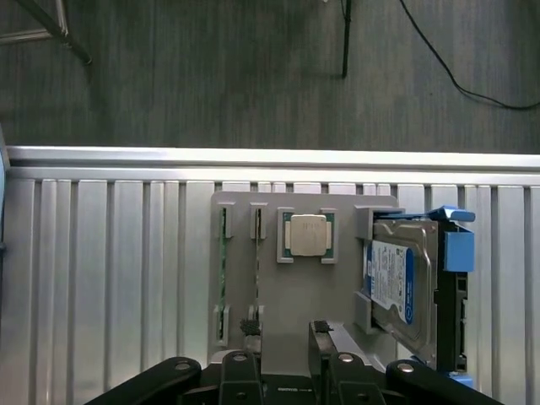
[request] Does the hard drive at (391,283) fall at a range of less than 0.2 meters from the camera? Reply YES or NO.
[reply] NO.
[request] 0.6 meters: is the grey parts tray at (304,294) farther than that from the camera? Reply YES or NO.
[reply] NO.
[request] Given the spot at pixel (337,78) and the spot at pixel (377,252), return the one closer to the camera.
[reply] spot at pixel (377,252)
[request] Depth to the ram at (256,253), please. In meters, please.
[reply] 0.352
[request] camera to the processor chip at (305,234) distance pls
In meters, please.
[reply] 0.351
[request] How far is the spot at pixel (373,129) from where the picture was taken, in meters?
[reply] 1.245
